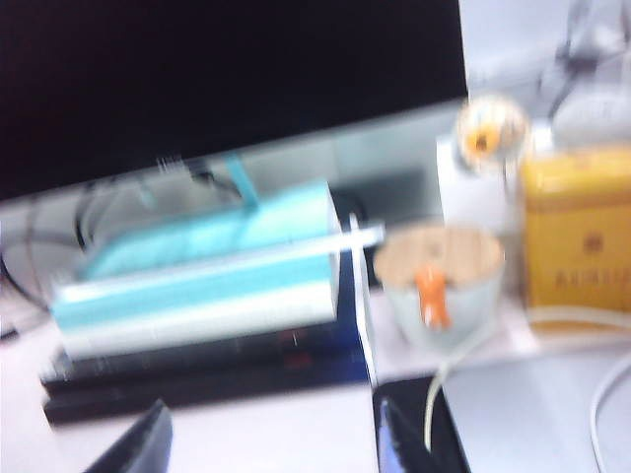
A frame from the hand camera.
Tell me whether the books is left or right of the end effector.
left
the depth at the yellow tin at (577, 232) in centimeters? Just the number.
33.2
Say whether the cup is less than 10 cm from the pincer tips.
No.
would 60 cm of forward travel leave the gripper short of the books
No.
